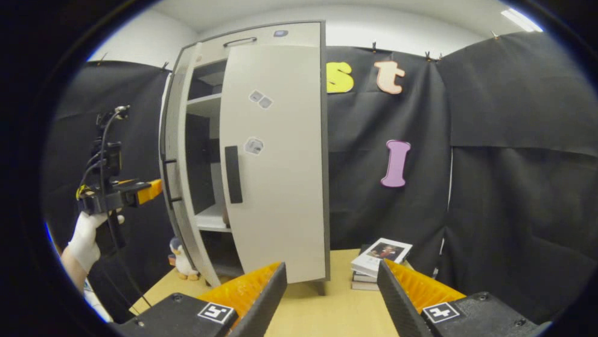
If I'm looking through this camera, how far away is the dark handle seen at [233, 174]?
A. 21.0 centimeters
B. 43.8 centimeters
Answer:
B
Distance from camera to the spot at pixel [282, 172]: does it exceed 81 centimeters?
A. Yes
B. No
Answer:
B
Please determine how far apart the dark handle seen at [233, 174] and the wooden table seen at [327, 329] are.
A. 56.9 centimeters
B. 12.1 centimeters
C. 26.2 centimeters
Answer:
A
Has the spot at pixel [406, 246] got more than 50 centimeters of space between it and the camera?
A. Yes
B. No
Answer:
A
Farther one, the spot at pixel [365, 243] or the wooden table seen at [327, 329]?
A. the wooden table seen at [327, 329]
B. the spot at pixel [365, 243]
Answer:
B
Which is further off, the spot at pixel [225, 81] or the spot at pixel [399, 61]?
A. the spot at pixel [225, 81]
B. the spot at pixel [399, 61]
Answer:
B
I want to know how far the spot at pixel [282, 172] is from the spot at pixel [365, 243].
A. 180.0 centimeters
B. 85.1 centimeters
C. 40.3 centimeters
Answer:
B
